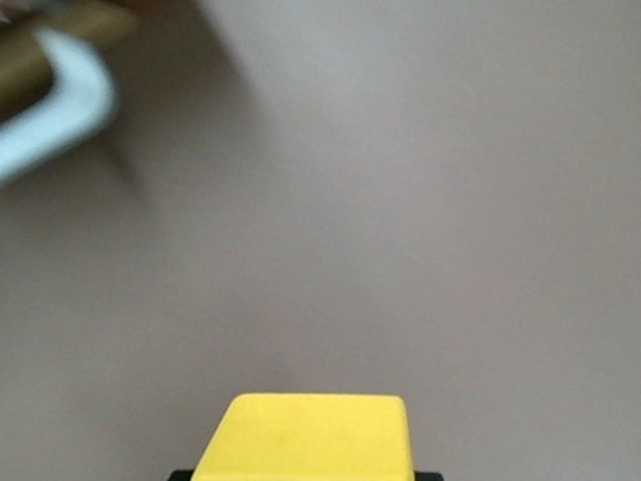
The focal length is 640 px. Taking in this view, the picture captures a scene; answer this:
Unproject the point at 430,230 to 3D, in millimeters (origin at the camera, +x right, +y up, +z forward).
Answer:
(72, 6, 419)

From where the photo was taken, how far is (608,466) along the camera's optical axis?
1.388 feet

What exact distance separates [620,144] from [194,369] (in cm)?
32.0

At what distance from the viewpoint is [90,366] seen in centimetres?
41.4

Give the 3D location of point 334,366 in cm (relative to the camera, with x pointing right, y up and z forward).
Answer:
(0.9, -8.3, 41.8)

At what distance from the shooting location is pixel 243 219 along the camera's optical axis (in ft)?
1.36

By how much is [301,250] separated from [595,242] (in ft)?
0.65

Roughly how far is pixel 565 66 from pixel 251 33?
206 mm

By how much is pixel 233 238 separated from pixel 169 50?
0.409 ft

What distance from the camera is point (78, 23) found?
0.26 m

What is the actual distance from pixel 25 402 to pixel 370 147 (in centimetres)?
27.6

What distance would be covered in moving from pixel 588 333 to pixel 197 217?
272 mm

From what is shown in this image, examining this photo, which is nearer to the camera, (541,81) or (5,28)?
(5,28)

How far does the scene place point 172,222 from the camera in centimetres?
41.5

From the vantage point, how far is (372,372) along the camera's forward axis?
1.374ft

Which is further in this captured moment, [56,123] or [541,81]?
[541,81]

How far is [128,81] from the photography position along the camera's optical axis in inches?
16.24

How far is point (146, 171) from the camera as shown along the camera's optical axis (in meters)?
0.41

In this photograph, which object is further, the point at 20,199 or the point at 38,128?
the point at 20,199

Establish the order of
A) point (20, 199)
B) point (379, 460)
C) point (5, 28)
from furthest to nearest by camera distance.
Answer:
point (20, 199) → point (5, 28) → point (379, 460)

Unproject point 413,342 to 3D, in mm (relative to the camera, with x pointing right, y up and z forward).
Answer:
(62, -68, 419)

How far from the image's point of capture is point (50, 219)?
41.2cm

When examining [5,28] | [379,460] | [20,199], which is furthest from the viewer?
[20,199]
